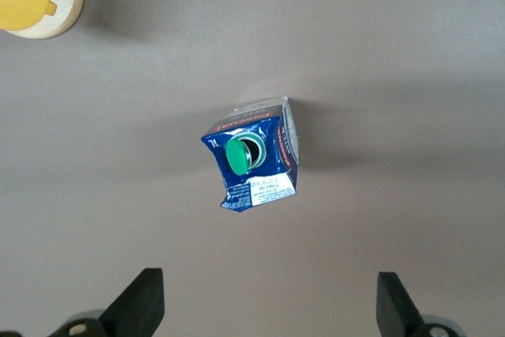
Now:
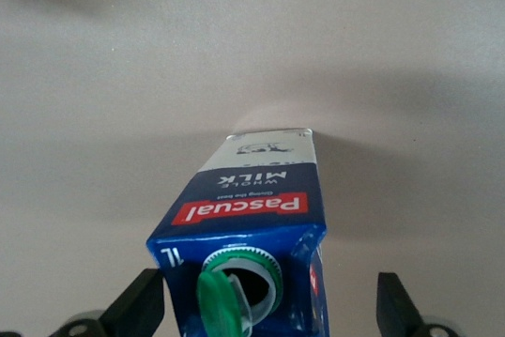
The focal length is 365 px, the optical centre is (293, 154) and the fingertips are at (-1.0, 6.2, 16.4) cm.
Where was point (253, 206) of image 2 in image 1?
[248, 119]
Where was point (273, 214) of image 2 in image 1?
[257, 119]
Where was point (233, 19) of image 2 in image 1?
[230, 32]
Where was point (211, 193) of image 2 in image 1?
[228, 122]
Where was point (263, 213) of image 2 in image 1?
[254, 121]
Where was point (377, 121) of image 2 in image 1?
[330, 86]
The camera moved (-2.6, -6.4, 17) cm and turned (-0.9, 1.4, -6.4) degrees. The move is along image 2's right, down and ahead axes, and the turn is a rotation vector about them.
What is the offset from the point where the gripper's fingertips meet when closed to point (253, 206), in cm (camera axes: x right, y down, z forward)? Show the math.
Same point in image 1: (248, 119)
Lens distortion: small
Corrected for the turn = (248, 119) rotated by (0.9, -1.4, 6.4) degrees = (243, 108)
Shift in y = 108 - 206 = -98 px
Pixels from centre = 108 - 154 = -46 px
Depth = (focal length * move down - pixels from centre * move ahead) / shift = (365 * (-6.4) - (-46) * 17) / (-98) = (-2336 - (-782)) / (-98) = -1554 / (-98) = 15.9 cm
Right of the camera = (x - centre x) * depth / focal length = (253 - 293) * 15.9 / 365 = -1.7 cm
Down from the camera = (y - centre y) * depth / focal length = (206 - 154) * 15.9 / 365 = 2.3 cm
Offset = (right, down, depth) - fingertips = (-1.7, 2.3, 15.9) - (-1.0, 6.2, 16.4) = (-0.7, -3.9, -0.5) cm
Between the fingers? no
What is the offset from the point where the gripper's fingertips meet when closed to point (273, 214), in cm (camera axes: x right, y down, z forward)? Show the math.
Same point in image 1: (257, 119)
Lens distortion: small
Corrected for the turn = (257, 119) rotated by (0.9, -1.4, 6.4) degrees = (252, 109)
Shift in y = 109 - 214 = -105 px
Pixels from centre = 109 - 154 = -45 px
Depth = (focal length * move down - pixels from centre * move ahead) / shift = (365 * (-6.4) - (-45) * 17) / (-105) = (-2336 - (-765)) / (-105) = -1571 / (-105) = 15.0 cm
Right of the camera = (x - centre x) * depth / focal length = (273 - 293) * 15.0 / 365 = -0.8 cm
Down from the camera = (y - centre y) * depth / focal length = (214 - 154) * 15.0 / 365 = 2.5 cm
Offset = (right, down, depth) - fingertips = (-0.8, 2.5, 15.0) - (-1.0, 6.2, 16.4) = (0.2, -3.7, -1.4) cm
Between the fingers? no
